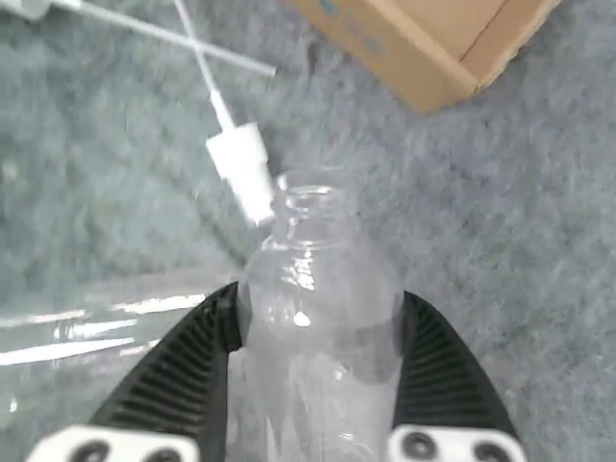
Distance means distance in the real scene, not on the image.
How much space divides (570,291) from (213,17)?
220mm

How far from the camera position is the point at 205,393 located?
92mm

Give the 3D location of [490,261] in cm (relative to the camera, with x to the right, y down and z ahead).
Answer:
(8.7, 1.5, 21.8)

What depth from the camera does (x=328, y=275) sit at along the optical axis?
0.12 m

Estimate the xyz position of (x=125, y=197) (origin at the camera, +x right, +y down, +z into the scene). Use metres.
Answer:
(-0.086, -0.015, 0.196)

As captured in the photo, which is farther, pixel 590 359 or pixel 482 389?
pixel 590 359

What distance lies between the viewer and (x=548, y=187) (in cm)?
21.9

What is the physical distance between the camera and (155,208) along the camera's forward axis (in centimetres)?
19.8

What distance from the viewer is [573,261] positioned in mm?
223

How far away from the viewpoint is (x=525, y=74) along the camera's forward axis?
0.21 metres

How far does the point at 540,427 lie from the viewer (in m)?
0.23

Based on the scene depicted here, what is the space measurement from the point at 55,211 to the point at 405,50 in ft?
0.54

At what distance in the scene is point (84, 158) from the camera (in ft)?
0.63

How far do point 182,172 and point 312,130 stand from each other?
0.207 ft

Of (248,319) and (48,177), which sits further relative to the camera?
(48,177)

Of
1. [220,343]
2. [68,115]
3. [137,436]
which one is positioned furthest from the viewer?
[68,115]

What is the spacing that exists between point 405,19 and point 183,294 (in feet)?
0.48
